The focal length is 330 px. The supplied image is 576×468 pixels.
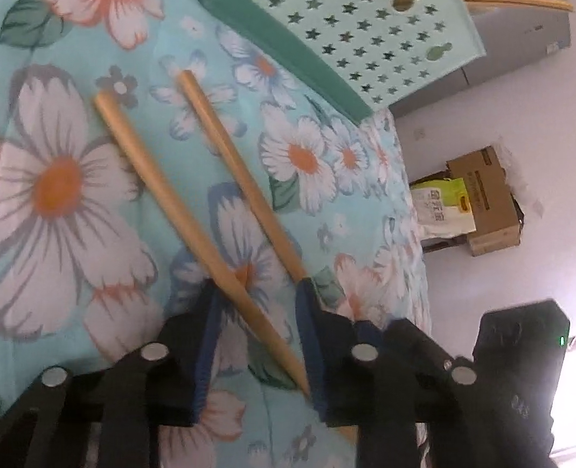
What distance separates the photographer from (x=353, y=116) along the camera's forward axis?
0.28 meters

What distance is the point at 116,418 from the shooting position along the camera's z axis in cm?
5.3

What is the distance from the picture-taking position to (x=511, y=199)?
1315 mm

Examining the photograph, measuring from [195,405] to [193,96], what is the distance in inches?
4.52

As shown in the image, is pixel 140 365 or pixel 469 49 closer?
pixel 140 365

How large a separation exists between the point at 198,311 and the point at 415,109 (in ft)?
7.70

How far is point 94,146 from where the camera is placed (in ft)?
0.28

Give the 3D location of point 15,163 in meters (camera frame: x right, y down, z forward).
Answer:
(-0.068, -0.017, 0.061)

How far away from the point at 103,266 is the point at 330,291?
122mm

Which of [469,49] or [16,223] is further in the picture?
[469,49]

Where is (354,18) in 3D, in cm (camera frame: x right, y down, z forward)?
(4.9, -14.3, 18.6)

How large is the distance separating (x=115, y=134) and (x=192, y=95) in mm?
47

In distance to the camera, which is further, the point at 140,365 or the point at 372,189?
the point at 372,189

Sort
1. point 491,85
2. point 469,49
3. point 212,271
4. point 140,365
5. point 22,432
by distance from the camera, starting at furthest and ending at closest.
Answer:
1. point 491,85
2. point 469,49
3. point 212,271
4. point 140,365
5. point 22,432

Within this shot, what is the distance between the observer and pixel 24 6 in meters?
0.06

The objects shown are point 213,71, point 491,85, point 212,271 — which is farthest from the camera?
point 491,85

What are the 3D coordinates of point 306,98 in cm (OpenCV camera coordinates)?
(1.3, -8.8, 20.5)

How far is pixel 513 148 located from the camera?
1.50 m

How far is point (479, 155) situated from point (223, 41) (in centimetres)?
169.8

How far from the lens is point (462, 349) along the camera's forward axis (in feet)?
4.90

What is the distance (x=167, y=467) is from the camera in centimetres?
7.1

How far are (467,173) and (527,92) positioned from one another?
0.85 meters

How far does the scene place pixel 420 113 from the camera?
2.10 meters
